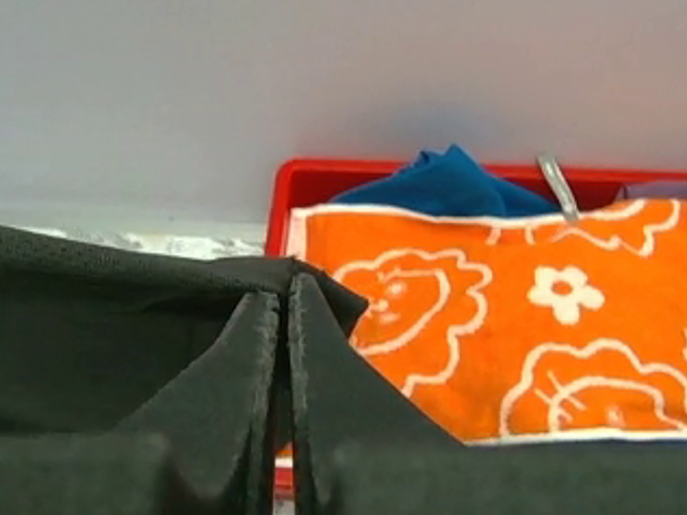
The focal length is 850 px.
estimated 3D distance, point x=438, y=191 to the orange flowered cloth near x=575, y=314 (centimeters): 15.8
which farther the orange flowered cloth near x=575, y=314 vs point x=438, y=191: point x=438, y=191
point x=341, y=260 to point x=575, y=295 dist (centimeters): 19.0
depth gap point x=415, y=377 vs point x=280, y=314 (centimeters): 47.2
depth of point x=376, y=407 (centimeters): 9.1
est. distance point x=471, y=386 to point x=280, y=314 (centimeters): 47.6
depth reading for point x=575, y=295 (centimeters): 60.9
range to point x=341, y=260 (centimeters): 70.3
